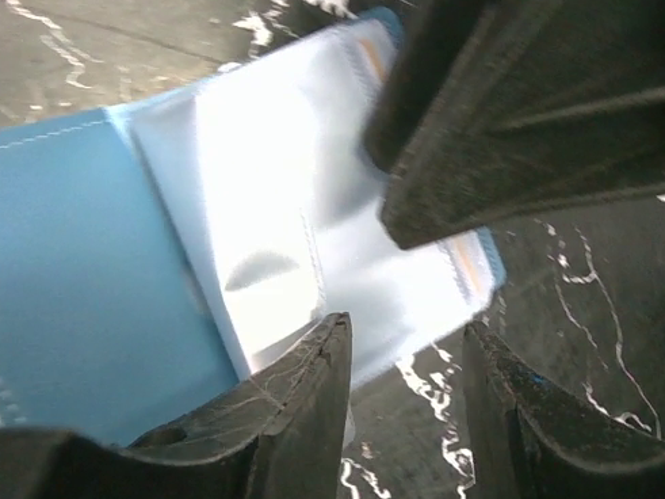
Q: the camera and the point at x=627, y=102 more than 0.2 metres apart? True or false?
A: false
